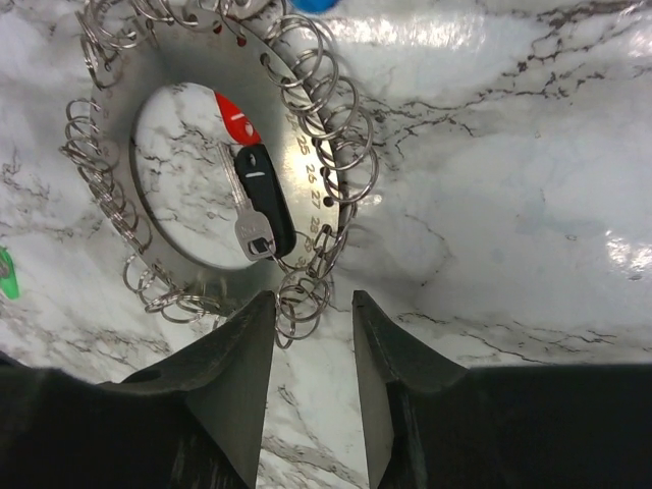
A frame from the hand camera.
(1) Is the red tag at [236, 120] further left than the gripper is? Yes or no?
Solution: yes
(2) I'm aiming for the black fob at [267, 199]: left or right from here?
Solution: left
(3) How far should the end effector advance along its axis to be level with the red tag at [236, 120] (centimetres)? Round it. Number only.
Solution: 6
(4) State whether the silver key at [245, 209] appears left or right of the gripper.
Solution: left
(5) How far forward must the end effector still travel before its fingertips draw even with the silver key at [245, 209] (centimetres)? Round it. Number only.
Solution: 5
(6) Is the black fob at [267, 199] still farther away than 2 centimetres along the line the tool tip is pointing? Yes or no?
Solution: yes
